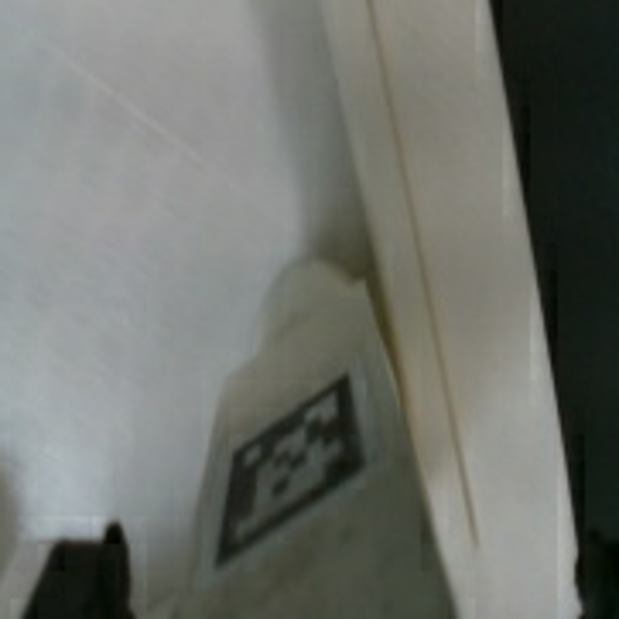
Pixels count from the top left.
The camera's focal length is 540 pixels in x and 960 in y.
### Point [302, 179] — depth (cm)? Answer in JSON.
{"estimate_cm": 13.0}

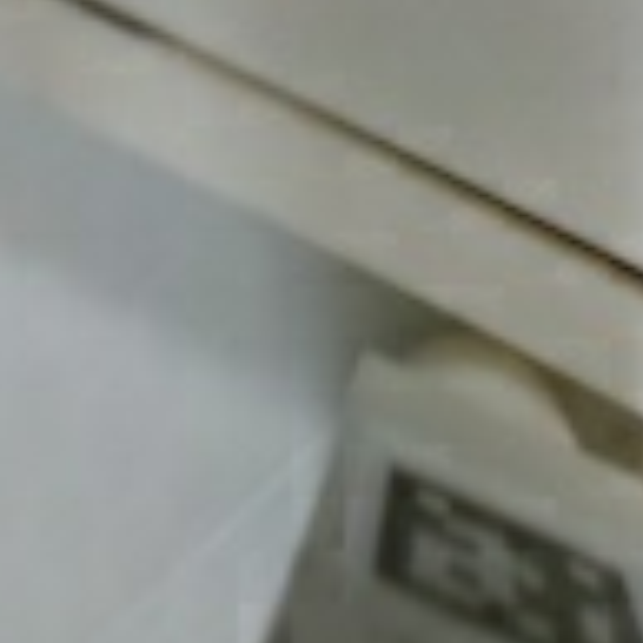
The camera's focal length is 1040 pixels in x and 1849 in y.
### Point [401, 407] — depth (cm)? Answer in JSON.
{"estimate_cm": 10.6}

